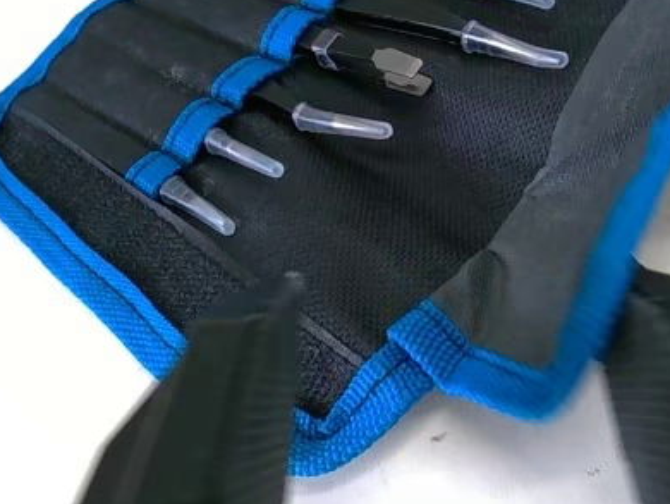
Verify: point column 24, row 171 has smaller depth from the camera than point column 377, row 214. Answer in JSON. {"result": false}
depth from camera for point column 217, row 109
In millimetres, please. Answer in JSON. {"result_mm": 150}
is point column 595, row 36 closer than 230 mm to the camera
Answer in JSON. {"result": true}
